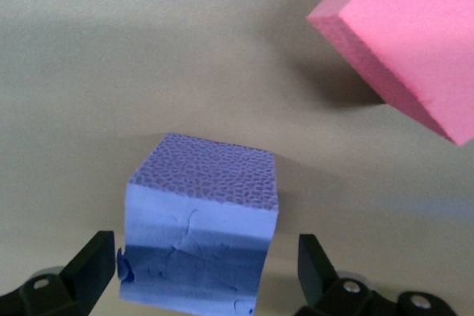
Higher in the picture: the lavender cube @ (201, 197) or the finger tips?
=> The lavender cube @ (201, 197).
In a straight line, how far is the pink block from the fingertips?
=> 14 cm.
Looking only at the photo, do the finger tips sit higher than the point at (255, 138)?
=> No.
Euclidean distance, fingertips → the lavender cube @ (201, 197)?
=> 6 cm.
